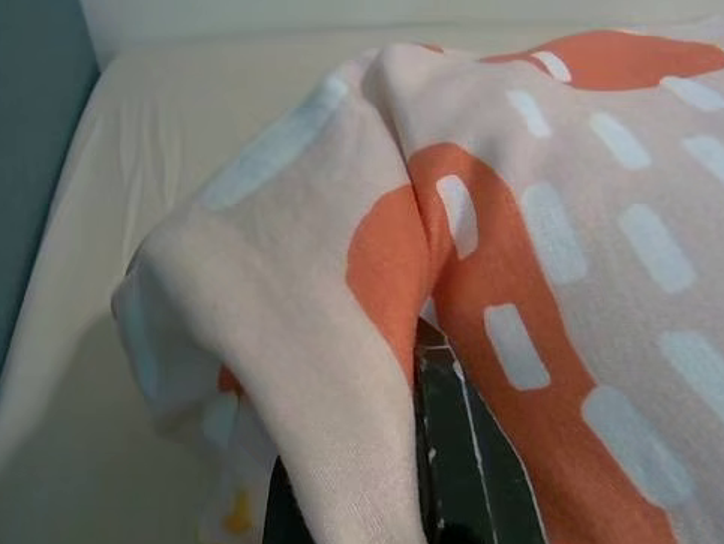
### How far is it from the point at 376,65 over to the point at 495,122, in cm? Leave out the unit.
3.1

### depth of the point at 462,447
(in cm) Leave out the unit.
7.2

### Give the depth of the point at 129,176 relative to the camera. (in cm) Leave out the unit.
64.0

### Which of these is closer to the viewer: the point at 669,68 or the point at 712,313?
point at 712,313

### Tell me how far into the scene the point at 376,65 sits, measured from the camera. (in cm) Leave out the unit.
13.7

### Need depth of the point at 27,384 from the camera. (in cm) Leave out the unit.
44.4

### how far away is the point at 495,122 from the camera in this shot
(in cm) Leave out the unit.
12.5

